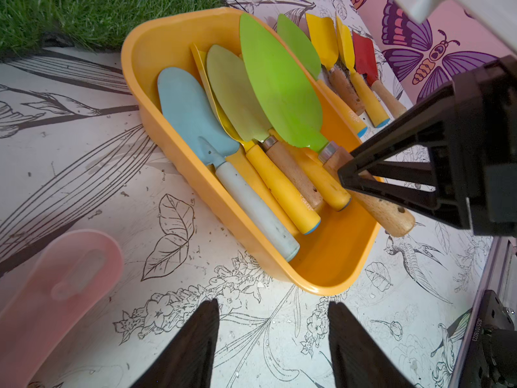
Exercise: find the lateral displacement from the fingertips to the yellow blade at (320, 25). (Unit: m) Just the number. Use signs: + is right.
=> +0.080
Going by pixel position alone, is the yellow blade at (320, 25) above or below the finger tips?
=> above
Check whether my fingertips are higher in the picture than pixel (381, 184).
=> no
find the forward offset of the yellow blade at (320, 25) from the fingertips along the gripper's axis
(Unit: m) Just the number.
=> 0.394
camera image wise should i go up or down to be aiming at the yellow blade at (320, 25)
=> up
